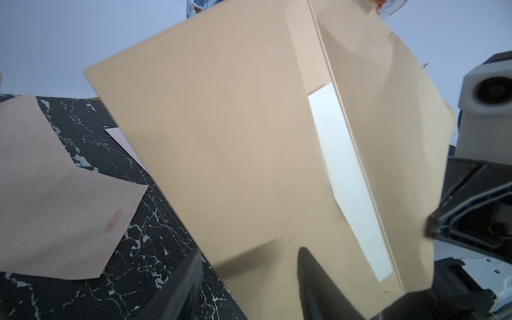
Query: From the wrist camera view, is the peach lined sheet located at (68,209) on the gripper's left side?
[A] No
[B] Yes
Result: [B]
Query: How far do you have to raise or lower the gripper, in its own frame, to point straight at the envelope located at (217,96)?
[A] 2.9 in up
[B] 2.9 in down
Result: [A]
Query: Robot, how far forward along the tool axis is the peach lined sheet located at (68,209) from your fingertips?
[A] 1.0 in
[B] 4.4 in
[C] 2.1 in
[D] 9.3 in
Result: [B]
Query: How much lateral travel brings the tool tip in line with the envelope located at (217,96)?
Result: 0.6 in left
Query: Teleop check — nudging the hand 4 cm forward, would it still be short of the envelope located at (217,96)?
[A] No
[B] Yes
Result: [A]
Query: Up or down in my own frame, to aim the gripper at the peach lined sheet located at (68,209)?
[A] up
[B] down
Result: [B]
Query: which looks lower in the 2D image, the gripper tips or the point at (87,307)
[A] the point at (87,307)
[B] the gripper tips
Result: [A]
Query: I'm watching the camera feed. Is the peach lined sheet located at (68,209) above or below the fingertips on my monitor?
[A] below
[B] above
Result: [B]
